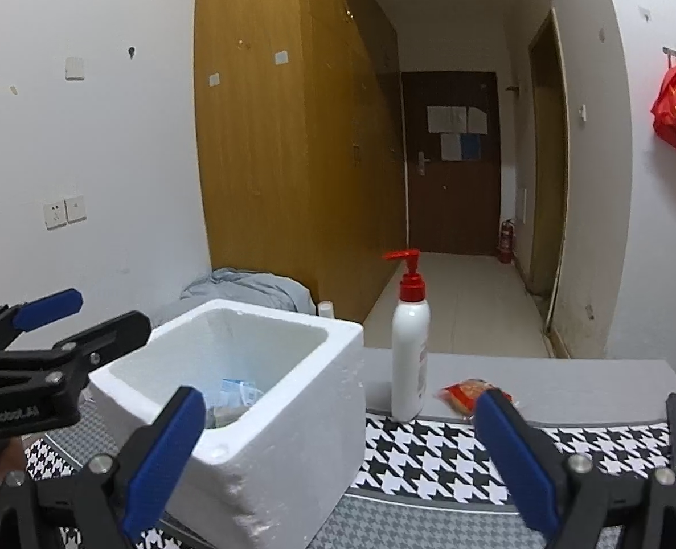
The camera's distance to the point at <398, 175> comes out to 3.3 metres.
From the look of it, the point at <296, 197> is 1.5 metres from the camera.
From the viewpoint of this photo, the point at <535, 119> is 2.2 metres away.
